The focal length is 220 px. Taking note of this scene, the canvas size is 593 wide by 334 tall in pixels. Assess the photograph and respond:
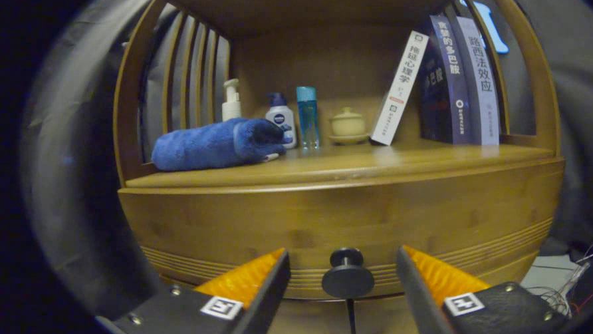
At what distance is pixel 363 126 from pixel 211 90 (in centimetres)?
34.7

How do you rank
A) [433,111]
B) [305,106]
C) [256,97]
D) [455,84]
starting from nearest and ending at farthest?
[455,84], [433,111], [305,106], [256,97]

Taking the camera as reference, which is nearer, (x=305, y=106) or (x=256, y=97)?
(x=305, y=106)

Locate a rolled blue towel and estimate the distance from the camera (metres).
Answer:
(217, 145), 0.243 metres

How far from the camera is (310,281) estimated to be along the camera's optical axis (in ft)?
0.537

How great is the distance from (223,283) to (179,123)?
338mm

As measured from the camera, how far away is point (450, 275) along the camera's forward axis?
3.20 inches

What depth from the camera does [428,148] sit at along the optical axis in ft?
0.822

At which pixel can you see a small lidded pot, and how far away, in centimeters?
(348, 124), 39.5 centimeters

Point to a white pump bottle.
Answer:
[231, 100]

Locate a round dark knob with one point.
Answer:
[348,277]

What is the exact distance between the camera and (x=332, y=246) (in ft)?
0.529

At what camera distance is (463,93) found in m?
0.241

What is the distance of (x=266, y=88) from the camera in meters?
0.518

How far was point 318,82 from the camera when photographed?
0.493 meters

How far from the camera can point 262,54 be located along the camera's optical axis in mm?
505

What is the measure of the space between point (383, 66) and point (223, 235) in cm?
52.7

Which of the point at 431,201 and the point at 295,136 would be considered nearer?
the point at 431,201

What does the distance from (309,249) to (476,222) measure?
153 millimetres

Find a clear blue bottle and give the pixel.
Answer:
[306,117]

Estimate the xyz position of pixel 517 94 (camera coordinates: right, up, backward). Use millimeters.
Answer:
(742, 311, -412)

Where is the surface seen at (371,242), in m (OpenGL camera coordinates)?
(0.058, -0.070, -0.156)

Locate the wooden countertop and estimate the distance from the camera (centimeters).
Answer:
(379, 164), 16.8 centimeters
